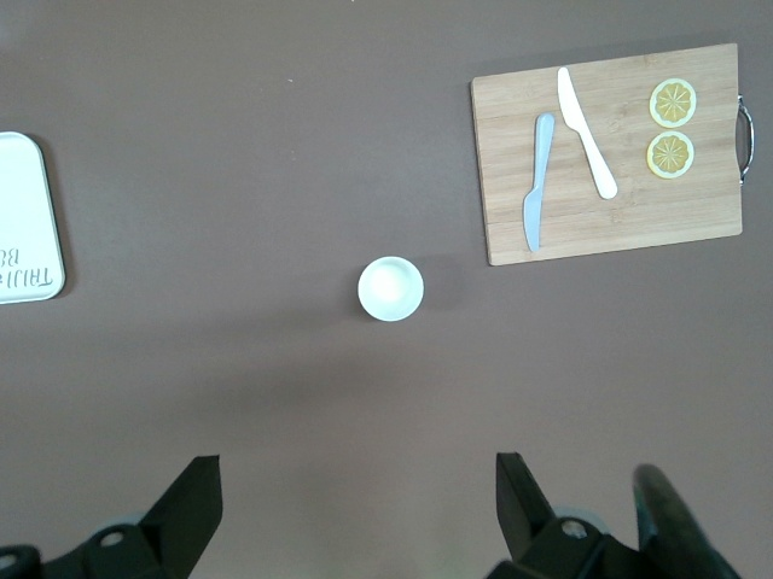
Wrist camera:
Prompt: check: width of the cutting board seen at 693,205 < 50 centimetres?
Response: yes

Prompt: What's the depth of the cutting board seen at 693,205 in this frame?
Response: approximately 60.6 centimetres

